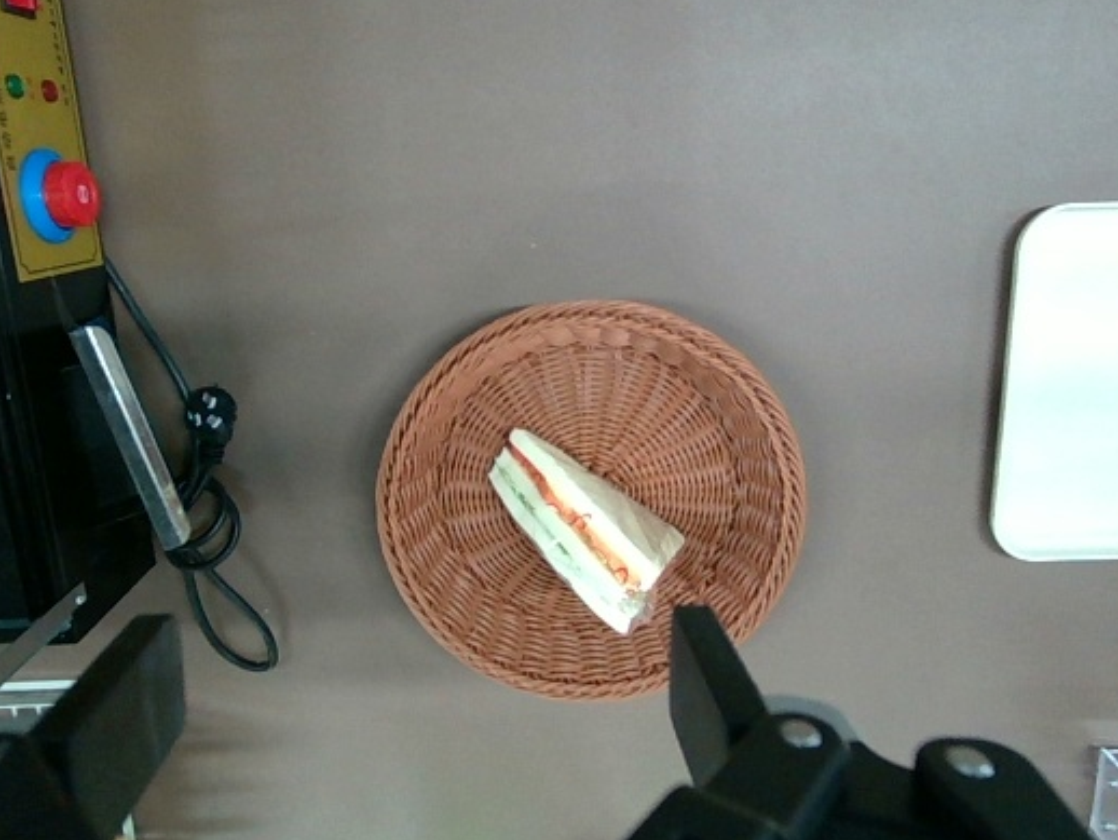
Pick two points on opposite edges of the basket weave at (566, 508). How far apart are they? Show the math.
Physical span ≈ 29.1 cm
Edges: (405, 601), (771, 393)
Apparent span = √((771 − 405)² + (601 − 393)²) = 421 px
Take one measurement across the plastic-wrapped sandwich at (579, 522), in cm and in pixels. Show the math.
Physical span ≈ 6.7 cm
Edges: (551, 564), (608, 482)
Apparent span = √((608 − 551)² + (564 − 482)²) = 100 px
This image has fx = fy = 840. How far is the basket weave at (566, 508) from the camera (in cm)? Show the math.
Distance = focal length × physical span ÷ apparent span = 840 × 29.1 ÷ 421 = 58.1 cm
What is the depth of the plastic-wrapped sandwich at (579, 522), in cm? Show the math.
Distance = focal length × physical span ÷ apparent span = 840 × 6.7 ÷ 100 = 56.3 cm
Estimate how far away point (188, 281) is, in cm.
59.8
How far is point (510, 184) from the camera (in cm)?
58.1
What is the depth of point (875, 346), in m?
0.602
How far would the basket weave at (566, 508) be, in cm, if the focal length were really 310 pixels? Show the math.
Distance = focal length × physical span ÷ apparent span = 310 × 29.1 ÷ 421 = 21.4 cm
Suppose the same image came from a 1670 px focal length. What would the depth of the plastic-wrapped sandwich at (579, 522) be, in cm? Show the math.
Distance = focal length × physical span ÷ apparent span = 1670 × 6.7 ÷ 100 = 111.9 cm
